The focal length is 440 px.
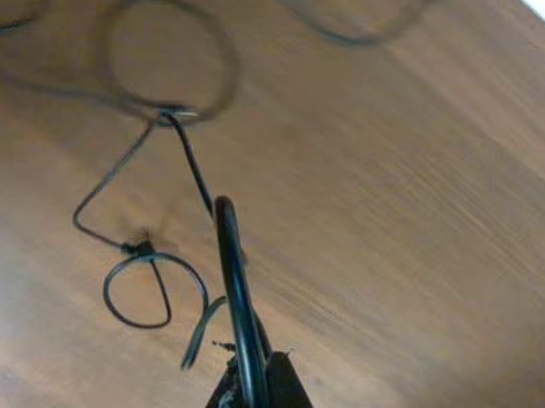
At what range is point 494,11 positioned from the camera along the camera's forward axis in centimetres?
48.1

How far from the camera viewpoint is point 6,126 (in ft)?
1.26

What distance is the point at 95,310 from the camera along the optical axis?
0.39 meters

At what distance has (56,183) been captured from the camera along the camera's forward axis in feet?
1.27

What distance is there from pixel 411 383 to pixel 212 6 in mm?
419

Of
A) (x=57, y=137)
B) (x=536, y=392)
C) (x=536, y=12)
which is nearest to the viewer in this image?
(x=57, y=137)

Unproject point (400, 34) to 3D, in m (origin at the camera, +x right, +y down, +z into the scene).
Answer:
(0.133, -0.175, 0.459)

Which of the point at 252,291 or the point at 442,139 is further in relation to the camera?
the point at 442,139

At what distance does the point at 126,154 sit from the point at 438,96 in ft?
1.05

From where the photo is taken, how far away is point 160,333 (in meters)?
0.40

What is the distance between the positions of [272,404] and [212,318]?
348 millimetres

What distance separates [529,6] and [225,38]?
34.0 cm

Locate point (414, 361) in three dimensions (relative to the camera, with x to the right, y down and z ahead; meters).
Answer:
(0.143, 0.159, 0.437)

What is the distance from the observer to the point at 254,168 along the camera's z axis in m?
0.42

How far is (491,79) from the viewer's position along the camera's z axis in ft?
1.56

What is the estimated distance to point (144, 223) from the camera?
399mm

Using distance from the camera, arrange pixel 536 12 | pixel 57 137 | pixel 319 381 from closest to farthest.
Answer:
pixel 57 137, pixel 319 381, pixel 536 12

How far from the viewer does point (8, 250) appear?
0.38 metres

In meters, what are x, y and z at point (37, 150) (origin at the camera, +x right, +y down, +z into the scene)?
(-0.208, -0.047, 0.388)

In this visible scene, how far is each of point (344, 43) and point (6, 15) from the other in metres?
0.31

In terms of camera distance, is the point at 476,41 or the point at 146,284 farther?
the point at 476,41

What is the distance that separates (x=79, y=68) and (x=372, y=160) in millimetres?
290

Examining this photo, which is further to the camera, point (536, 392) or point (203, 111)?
point (536, 392)
